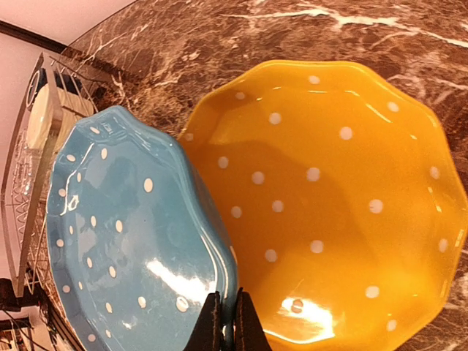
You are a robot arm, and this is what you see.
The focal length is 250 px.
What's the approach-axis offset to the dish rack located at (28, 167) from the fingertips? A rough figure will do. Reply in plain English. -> Depth-wise, along the approach, the dish rack located at (28, 167) lies in front of the fingers by 8 in.
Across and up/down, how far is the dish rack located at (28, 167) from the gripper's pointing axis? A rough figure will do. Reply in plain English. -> The in-plane displacement from the gripper axis to the dish rack located at (28, 167) amounts to 11 in to the left and 1 in down.
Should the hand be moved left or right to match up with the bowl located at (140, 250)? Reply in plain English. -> To center on the bowl located at (140, 250), the arm must translate left.
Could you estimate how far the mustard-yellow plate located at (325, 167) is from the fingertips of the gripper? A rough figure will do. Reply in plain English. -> From the end effector fingertips to the mustard-yellow plate located at (325, 167) it is 4 in.
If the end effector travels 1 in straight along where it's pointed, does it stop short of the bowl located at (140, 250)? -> Yes
